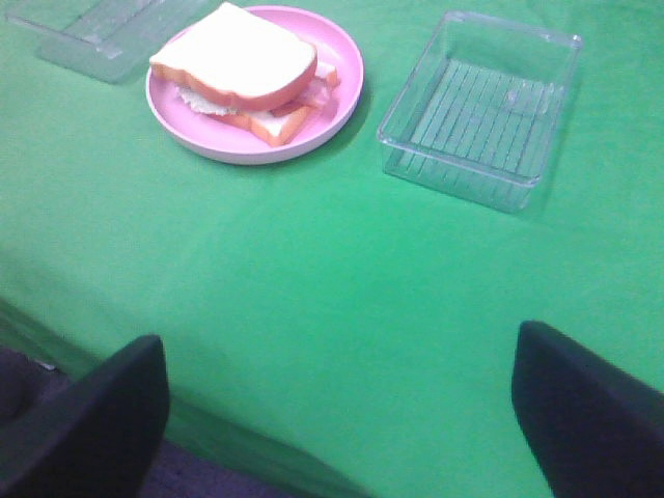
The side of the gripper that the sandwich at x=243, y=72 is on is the left.
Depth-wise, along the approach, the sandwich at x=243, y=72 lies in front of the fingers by 0.380 m.
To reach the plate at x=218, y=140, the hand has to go left.
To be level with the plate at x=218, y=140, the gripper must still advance 0.377 m.
